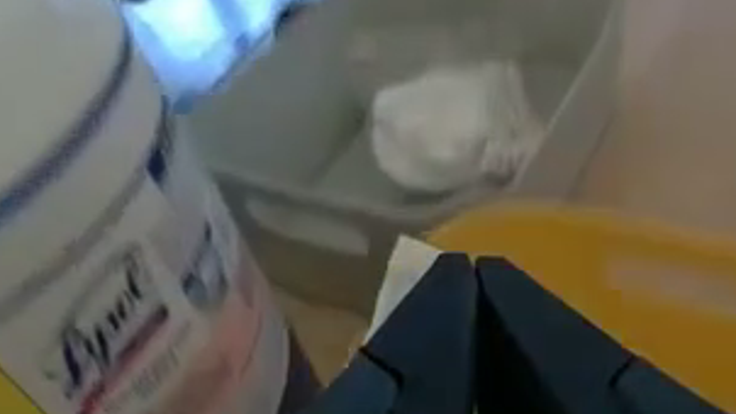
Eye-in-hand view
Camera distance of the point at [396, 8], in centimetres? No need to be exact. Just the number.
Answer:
42
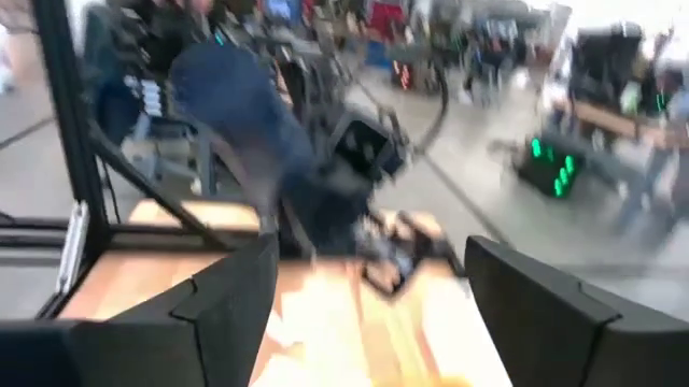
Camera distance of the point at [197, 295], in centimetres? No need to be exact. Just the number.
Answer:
7
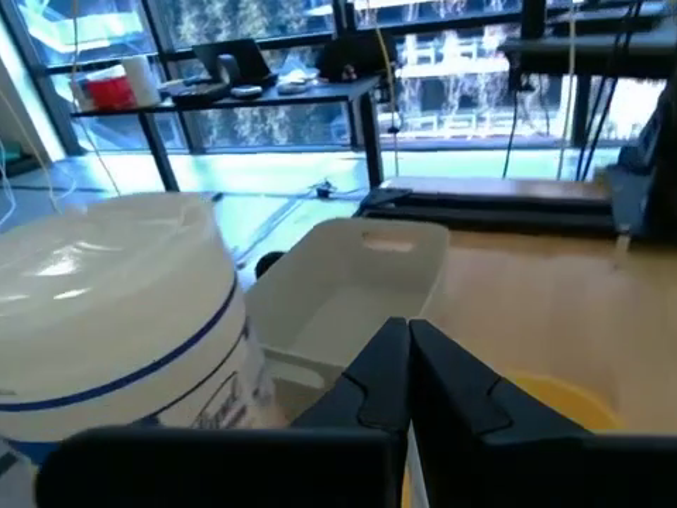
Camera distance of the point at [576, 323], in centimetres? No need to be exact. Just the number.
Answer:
40
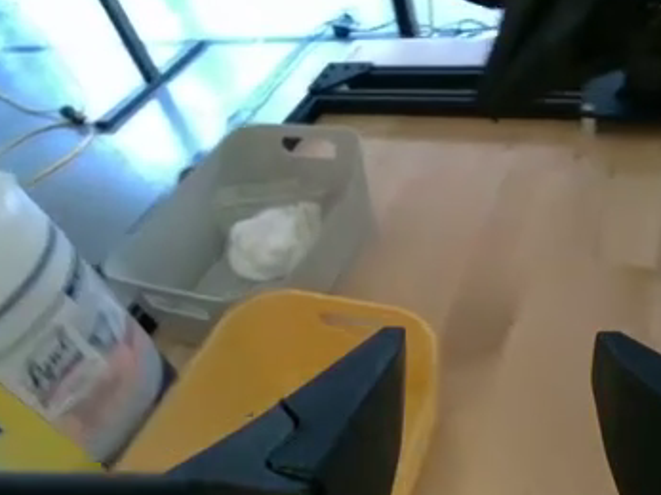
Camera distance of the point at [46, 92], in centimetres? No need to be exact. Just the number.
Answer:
327
